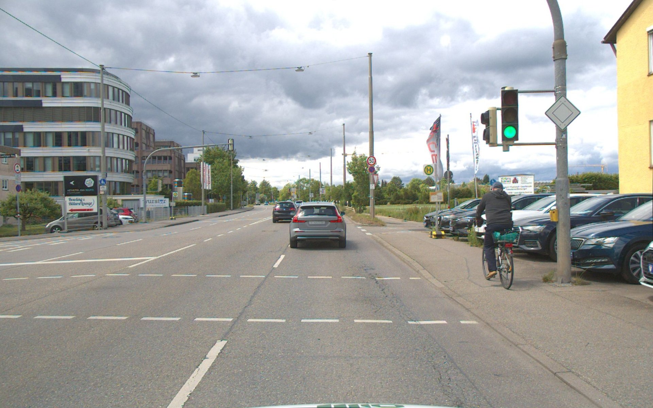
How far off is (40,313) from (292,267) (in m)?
6.26

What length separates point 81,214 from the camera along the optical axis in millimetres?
35472

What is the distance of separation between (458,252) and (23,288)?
992 centimetres

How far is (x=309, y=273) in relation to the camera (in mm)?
11960

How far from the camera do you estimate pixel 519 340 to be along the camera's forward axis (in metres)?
6.11

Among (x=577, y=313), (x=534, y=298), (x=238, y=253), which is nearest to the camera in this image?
(x=577, y=313)

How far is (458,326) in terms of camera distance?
22.5 ft

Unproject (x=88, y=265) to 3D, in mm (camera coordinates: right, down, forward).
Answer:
(-6259, 1583, 14144)

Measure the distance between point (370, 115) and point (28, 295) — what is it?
2864 centimetres

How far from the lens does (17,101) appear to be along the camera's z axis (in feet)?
262

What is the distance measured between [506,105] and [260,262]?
7.55 metres

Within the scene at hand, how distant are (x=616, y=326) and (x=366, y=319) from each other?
2.94 metres

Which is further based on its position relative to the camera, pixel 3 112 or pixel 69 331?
pixel 3 112

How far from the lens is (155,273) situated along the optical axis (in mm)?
11758

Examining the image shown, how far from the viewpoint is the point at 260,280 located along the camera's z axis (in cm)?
1082

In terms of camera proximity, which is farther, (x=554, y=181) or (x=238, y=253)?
(x=554, y=181)

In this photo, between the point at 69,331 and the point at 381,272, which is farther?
the point at 381,272

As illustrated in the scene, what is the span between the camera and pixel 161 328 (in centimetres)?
671

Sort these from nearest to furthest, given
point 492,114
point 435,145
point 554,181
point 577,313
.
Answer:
point 577,313, point 492,114, point 435,145, point 554,181

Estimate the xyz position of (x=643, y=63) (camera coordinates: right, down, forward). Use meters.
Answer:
(12.10, -5.08, 21.28)

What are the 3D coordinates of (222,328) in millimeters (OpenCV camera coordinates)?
(-1346, 1504, 6758)

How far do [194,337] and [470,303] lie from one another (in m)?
4.22

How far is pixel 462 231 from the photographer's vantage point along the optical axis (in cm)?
1787
